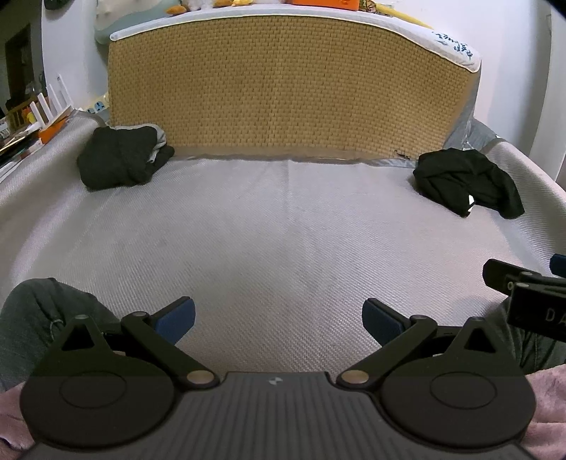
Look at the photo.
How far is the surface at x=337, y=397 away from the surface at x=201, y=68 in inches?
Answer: approximately 16.7 inches
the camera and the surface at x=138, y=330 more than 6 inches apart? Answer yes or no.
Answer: no
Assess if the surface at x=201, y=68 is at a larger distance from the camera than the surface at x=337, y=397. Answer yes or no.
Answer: yes
